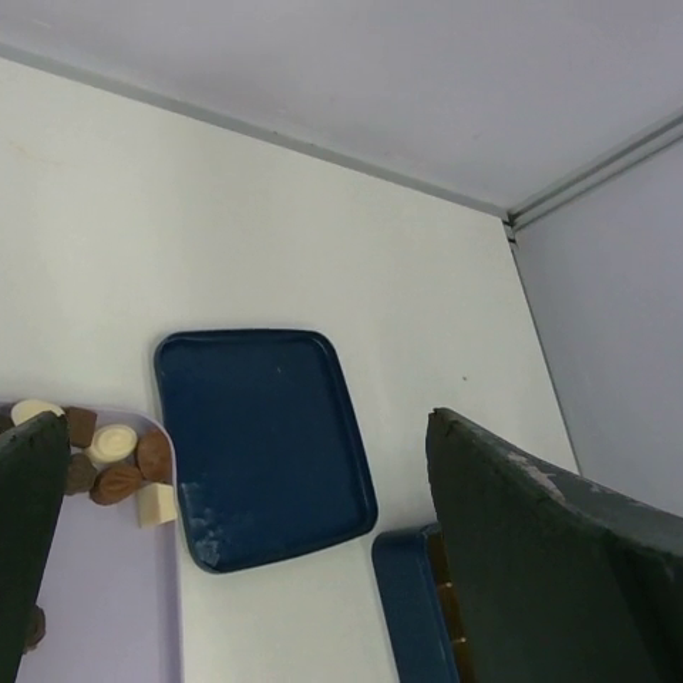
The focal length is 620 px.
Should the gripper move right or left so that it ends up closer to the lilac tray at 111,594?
left
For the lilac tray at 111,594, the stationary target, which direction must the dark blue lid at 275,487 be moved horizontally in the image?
left
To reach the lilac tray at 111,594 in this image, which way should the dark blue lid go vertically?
down
